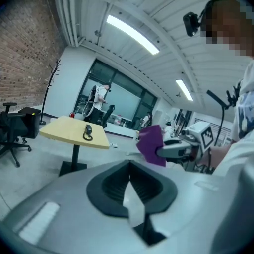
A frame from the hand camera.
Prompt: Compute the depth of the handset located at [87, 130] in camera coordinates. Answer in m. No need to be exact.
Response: 0.68m.

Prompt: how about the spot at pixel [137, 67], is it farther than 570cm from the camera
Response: No.

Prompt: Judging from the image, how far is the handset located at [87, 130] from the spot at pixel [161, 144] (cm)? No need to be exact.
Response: 68cm.

